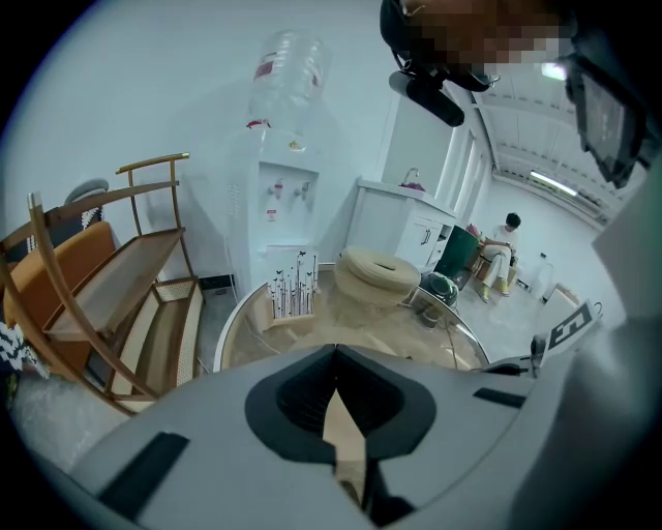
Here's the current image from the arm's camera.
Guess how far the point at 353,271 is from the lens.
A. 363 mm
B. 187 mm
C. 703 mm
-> A. 363 mm
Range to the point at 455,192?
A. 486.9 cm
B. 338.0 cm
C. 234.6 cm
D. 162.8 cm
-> C. 234.6 cm
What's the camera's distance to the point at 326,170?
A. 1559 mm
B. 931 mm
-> B. 931 mm
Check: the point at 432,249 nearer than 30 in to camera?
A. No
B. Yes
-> A. No
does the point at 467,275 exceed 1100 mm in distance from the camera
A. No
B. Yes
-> B. Yes
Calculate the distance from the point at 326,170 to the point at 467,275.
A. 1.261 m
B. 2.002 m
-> B. 2.002 m
